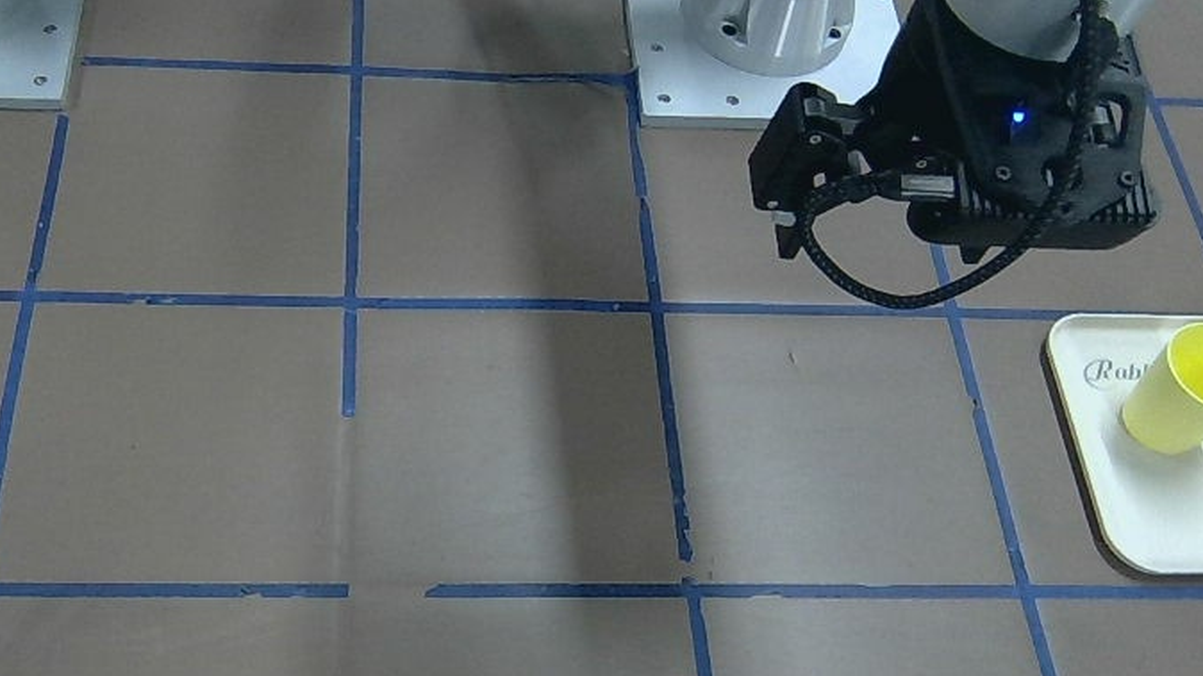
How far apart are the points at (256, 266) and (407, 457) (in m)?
0.21
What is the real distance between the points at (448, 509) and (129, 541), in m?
0.22
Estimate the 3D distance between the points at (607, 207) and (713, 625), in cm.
36.4
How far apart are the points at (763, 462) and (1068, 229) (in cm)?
48.4
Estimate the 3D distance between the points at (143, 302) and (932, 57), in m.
0.64
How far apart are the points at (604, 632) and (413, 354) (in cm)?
25.6
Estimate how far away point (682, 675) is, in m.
0.83
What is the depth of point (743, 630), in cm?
85.4
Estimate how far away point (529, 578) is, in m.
0.86
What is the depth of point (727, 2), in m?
1.07
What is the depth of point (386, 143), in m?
1.05
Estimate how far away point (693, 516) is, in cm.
89.6
